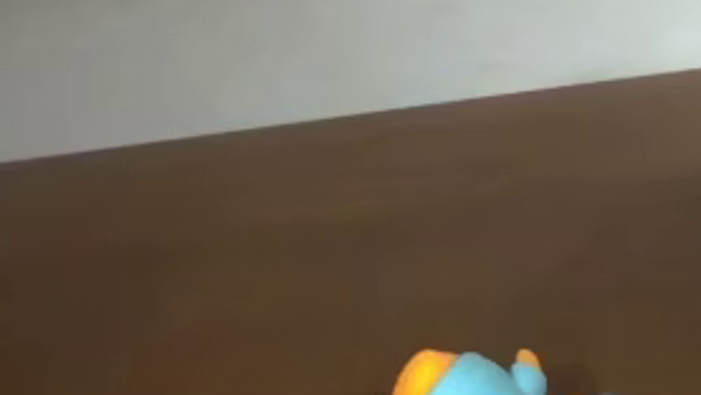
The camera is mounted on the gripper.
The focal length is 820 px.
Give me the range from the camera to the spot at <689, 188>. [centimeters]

about 43.7 centimeters

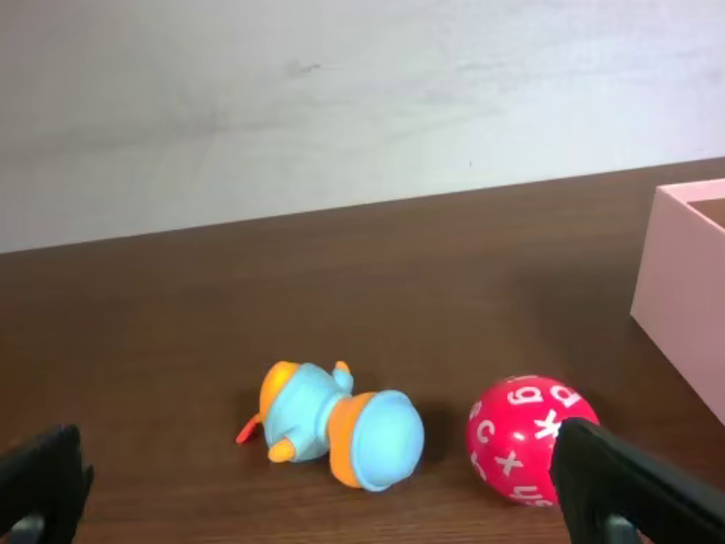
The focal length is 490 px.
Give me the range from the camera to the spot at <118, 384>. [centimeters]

about 37.4 centimeters

